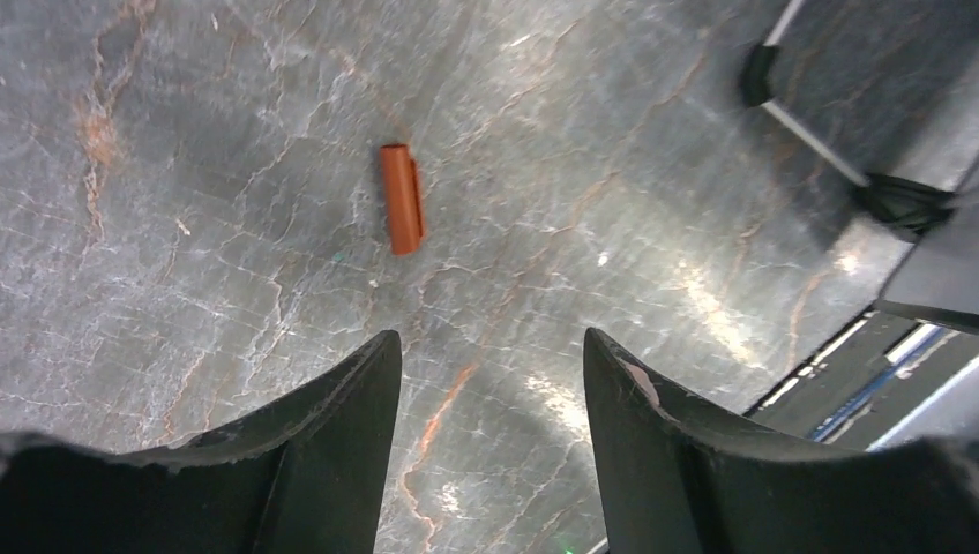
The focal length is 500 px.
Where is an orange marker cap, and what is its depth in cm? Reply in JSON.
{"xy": [402, 200], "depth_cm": 19.2}
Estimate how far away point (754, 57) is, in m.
0.217
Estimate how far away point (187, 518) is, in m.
0.052
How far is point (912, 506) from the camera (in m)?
0.033
